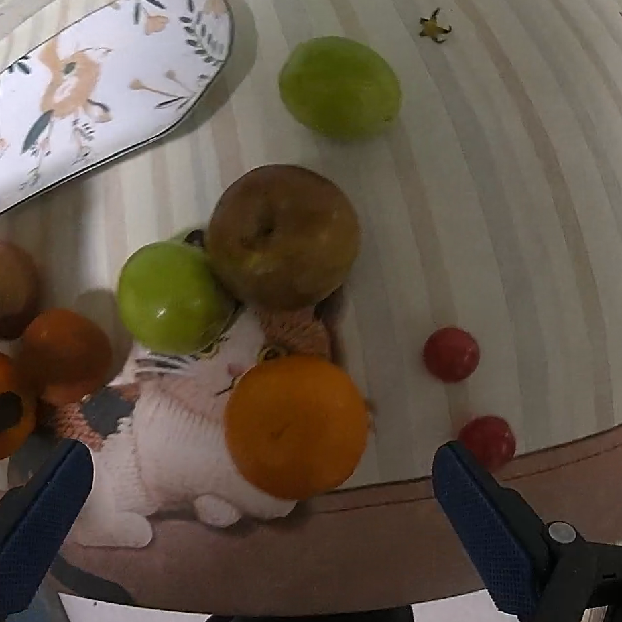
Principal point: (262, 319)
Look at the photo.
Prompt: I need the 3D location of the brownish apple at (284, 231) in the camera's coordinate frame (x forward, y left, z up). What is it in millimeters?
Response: [160, -10, 36]

